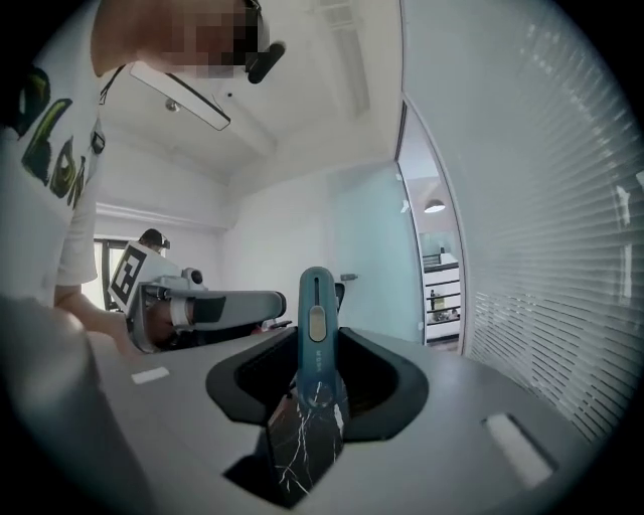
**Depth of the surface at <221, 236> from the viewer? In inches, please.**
105.1 in

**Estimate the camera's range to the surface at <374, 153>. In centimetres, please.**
173.4 cm

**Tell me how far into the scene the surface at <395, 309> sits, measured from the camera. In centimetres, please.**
159.8 cm

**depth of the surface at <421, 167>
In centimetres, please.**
160.3 cm

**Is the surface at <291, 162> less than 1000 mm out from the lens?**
nope

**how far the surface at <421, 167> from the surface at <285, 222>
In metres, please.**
2.001 m

